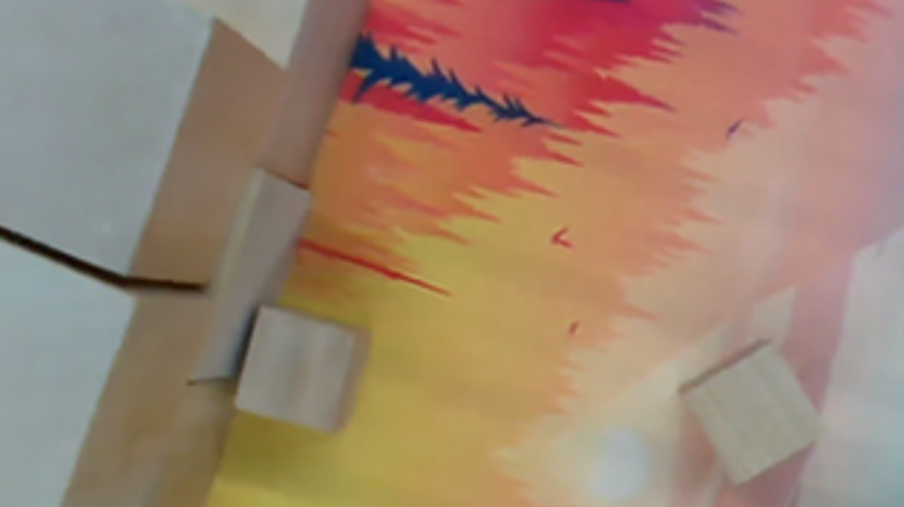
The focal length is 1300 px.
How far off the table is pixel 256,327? Around 30 millimetres
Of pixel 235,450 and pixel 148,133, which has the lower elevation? Pixel 235,450
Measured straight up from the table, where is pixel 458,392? Around 0 millimetres
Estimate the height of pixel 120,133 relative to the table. Around 119 millimetres
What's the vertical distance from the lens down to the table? Around 395 millimetres
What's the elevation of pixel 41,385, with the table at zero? Around 120 millimetres
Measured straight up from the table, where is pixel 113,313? Around 120 millimetres
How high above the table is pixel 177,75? Around 119 millimetres
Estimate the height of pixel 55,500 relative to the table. Around 121 millimetres
